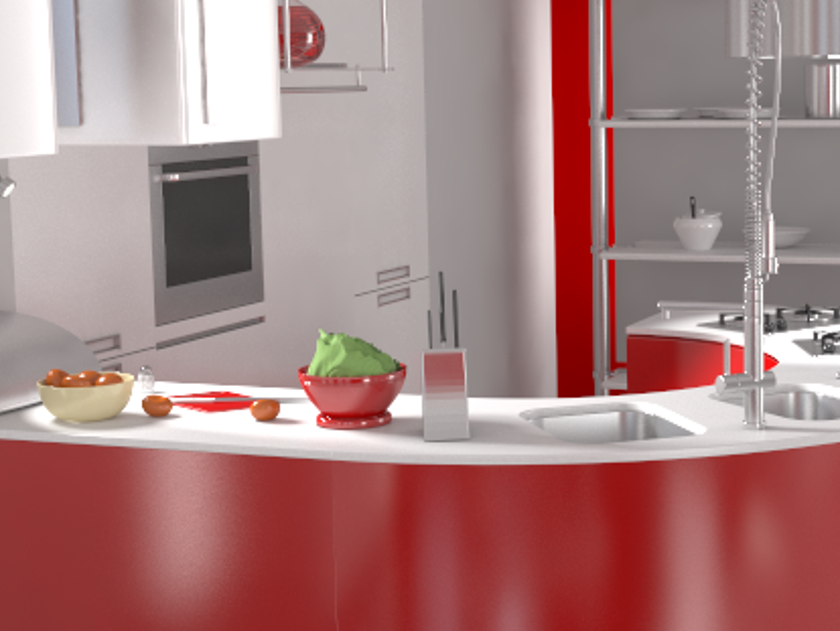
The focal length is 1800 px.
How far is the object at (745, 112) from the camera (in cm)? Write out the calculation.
Edge pixels: (710, 112), (772, 114)
Real size ~ 23.7 cm
Apparent size = sqrt((772 - 710)**2 + (114 - 112)**2) = 62 px
Distance from the camera = focal length * real size / apparent size = 1800 * 23.7 / 62 = 688.1 cm
